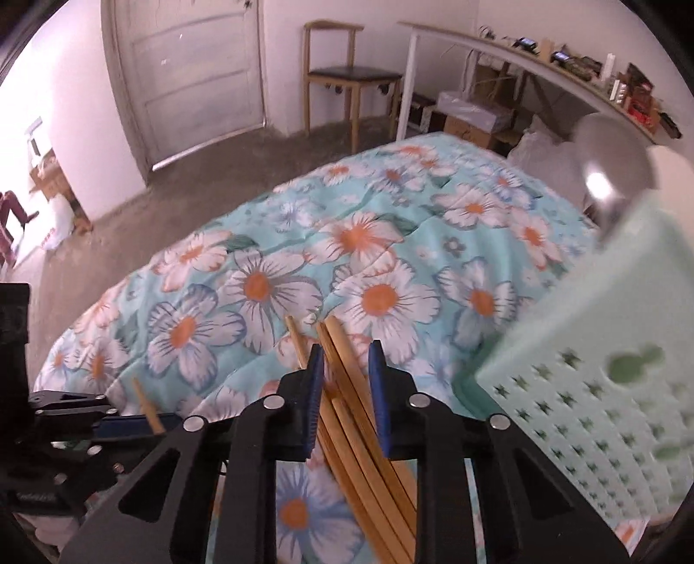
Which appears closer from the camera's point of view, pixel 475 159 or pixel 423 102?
pixel 475 159

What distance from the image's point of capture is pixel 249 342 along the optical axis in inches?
5.53

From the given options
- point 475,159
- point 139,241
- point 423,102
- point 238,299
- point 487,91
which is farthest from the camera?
point 423,102

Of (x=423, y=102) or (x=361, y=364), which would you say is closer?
(x=361, y=364)

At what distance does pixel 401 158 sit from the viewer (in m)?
0.277

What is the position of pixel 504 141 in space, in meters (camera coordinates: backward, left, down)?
(-0.901, -0.716, -0.649)

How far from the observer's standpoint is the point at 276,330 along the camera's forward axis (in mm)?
146

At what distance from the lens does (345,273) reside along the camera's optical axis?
0.159 metres

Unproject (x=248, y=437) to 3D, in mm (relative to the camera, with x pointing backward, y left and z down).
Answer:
(-60, 26, 40)

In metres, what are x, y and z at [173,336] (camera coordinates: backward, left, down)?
(-0.136, 0.103, 0.030)

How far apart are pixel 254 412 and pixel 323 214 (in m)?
0.162

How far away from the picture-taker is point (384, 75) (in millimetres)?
1003

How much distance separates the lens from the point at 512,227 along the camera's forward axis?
0.194 meters

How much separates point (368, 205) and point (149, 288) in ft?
0.595

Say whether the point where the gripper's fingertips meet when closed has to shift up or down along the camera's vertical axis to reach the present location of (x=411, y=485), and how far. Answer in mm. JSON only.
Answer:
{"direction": "down", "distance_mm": 58}

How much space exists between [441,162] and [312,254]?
208 mm

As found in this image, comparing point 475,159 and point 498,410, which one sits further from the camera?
point 475,159

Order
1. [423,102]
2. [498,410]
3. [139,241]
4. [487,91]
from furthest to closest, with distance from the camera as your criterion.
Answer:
[423,102] → [487,91] → [139,241] → [498,410]

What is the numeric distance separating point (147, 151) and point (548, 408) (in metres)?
1.816

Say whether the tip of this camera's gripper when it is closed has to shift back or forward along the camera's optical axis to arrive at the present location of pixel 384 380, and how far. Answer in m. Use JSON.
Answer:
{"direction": "back", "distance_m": 0.039}

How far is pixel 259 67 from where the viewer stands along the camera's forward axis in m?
1.127

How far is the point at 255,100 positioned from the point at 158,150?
26.51 inches

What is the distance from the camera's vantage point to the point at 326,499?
0.098 m

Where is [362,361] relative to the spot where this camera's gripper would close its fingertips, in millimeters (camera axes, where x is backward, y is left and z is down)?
(-5, -9, 2)

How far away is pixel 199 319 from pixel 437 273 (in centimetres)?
15.1

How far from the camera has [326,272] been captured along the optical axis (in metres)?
0.160

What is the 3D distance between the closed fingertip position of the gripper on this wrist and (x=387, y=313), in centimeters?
3.5
